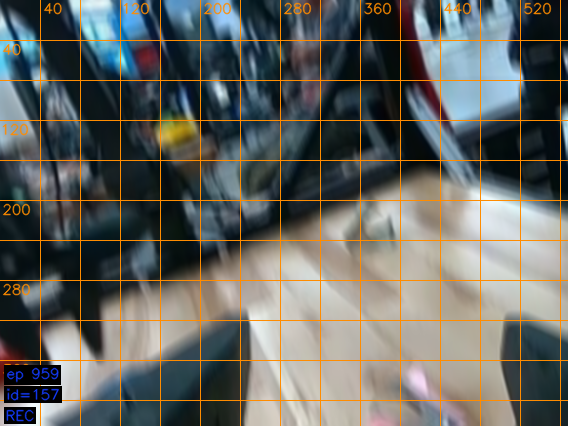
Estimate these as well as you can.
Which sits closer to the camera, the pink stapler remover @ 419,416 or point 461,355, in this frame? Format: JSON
{"estimate": "pink stapler remover @ 419,416"}
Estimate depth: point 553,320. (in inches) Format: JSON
{"estimate_in": 15.0}
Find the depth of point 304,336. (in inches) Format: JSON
{"estimate_in": 18.9}
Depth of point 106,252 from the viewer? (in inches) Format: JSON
{"estimate_in": 15.7}
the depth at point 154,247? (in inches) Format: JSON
{"estimate_in": 31.6}
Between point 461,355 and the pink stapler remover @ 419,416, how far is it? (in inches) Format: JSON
{"estimate_in": 3.1}
